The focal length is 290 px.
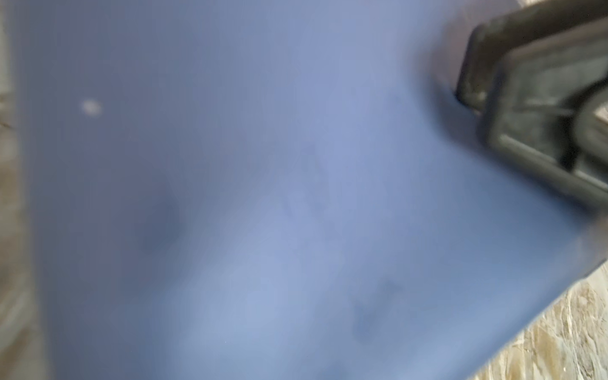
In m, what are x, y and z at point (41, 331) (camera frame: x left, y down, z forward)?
(0.069, 0.035, 0.079)

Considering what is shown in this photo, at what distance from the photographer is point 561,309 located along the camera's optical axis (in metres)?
0.210

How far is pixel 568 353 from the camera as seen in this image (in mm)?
201

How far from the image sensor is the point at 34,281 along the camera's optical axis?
0.266 feet

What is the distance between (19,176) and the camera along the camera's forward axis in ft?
0.279

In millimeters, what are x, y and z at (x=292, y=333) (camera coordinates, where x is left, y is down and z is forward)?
(1, 16, 35)

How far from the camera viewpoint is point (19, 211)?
0.083 m

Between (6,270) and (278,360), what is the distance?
0.087 meters

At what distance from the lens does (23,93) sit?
0.089 meters

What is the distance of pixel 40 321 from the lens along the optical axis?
0.262 ft

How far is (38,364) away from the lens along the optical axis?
7.8cm

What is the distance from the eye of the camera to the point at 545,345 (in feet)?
0.620

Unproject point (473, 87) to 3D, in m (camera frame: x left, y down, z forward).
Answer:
(-0.034, -0.019, 0.055)
